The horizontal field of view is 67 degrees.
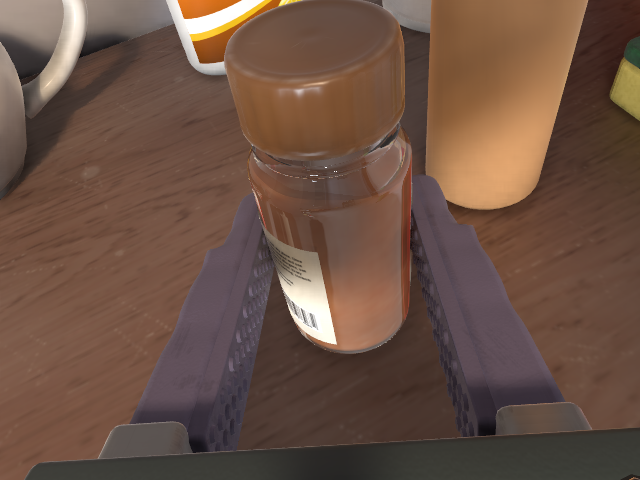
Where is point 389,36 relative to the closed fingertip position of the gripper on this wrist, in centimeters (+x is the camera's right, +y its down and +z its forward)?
(0.7, -2.9, -7.1)

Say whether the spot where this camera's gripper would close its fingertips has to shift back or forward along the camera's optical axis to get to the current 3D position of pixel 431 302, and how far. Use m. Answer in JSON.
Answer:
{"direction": "back", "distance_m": 0.055}

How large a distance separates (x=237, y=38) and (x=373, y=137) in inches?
1.44

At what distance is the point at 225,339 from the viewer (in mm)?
99

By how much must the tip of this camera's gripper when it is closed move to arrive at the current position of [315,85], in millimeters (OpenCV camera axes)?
(-8, -17, -77)

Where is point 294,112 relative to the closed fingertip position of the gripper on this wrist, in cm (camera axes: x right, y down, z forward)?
(-1.2, -1.3, -7.3)

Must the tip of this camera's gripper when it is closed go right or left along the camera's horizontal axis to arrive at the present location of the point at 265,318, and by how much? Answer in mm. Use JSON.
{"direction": "left", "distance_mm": 29}

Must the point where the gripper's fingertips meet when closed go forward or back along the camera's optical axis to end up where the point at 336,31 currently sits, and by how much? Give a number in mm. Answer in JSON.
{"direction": "back", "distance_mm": 66}

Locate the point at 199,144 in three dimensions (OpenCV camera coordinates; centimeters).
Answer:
(-7.1, -5.6, 28.7)

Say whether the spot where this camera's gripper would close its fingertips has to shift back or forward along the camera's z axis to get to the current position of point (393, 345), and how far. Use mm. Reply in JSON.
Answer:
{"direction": "forward", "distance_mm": 19}

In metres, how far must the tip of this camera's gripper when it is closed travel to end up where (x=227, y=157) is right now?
0.128

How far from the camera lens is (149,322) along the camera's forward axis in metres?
0.209

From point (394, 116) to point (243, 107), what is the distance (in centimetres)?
3.2

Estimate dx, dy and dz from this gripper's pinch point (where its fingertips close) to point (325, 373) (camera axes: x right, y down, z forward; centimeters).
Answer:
(-0.5, 6.2, 1.5)

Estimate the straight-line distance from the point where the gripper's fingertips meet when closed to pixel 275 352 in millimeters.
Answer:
66

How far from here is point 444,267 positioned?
112mm

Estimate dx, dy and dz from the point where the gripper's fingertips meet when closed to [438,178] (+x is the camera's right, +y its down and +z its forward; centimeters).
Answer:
(4.8, -1.6, 5.6)

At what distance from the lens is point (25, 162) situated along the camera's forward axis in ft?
0.985

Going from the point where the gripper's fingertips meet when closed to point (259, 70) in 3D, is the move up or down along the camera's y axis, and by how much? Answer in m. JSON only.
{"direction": "up", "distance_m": 0.021}

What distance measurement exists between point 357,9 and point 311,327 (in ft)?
0.307
